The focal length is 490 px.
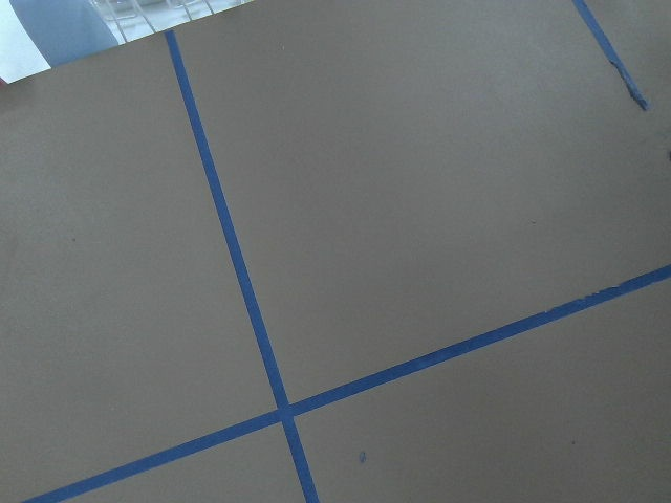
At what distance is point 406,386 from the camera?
40.4 centimetres

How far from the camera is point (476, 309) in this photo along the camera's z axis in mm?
417

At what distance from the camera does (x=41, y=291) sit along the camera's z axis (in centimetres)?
43.8

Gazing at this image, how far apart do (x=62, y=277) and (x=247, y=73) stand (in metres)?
0.260

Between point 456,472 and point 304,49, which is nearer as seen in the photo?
point 456,472

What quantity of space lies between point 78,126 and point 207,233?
176mm

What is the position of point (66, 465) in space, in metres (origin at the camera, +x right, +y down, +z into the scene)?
(-0.222, 0.175, 0.400)

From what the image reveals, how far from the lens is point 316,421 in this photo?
0.400 m

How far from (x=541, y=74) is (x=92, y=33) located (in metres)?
0.460

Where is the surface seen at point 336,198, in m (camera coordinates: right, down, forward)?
(0.000, -0.051, 0.448)

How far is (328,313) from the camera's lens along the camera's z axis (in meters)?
0.422

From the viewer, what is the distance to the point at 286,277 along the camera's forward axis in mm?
431

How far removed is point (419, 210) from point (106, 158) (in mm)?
302

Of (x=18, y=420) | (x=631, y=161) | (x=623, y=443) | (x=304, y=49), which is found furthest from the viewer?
(x=304, y=49)

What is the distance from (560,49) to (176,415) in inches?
19.30

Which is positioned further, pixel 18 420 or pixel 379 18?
pixel 379 18

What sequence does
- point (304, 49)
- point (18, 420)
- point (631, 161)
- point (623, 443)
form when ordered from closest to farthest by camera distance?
point (623, 443) → point (18, 420) → point (631, 161) → point (304, 49)

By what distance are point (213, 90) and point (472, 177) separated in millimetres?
265

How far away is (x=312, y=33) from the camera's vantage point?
0.493 meters

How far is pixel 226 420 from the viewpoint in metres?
0.404

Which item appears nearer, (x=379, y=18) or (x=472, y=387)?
(x=472, y=387)

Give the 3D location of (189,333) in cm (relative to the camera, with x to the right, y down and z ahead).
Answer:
(-12.7, 6.9, 42.3)

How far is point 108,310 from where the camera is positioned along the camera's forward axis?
43.1cm
